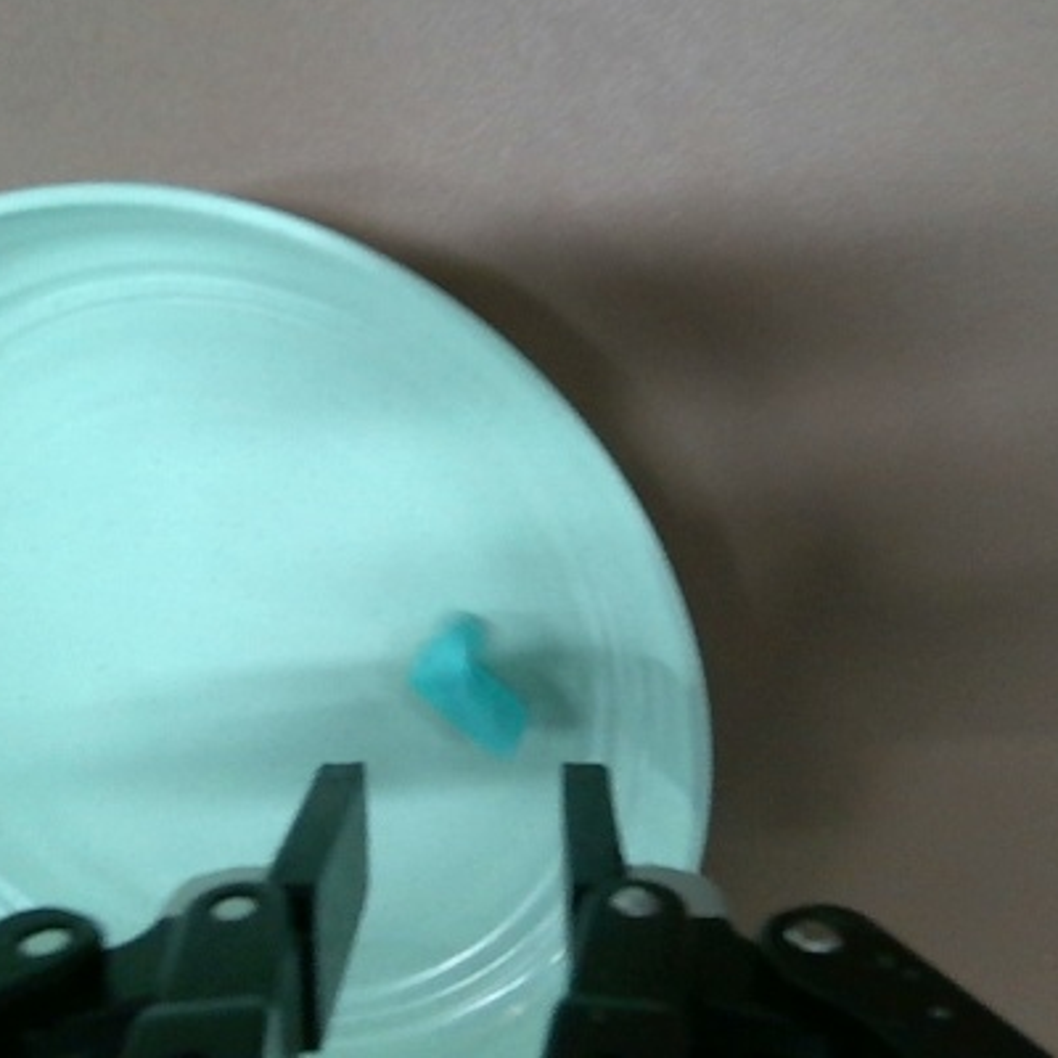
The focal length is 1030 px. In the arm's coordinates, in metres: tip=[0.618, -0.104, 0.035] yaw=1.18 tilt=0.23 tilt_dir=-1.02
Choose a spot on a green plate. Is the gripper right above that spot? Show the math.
Green plate: at (88, 509)
Spot straight below the gripper: (487, 734)
Offset right in the image ≈ -0.078 m
Offset up in the image ≈ 0.038 m
Image right, in the arm's axes = (cos(yaw), sin(yaw)) = (cos(1.18), sin(1.18)) = (0.381, 0.925)
Image up, in the arm's axes = (-sin(yaw), cos(yaw)) = (-0.925, 0.381)
Move = offset right × image right + offset up × image up = -0.078 × (0.381, 0.925) + 0.038 × (-0.925, 0.381) = (-0.065, -0.058) m
New position = tip + move = (0.618, -0.104) + (-0.065, -0.058) = (0.553, -0.162) m
Distance to move = √((-0.065)² + (-0.058)²) = 0.087 m
Lined up (within 0.02 m)? 0.087 ≥ 0.02, so no
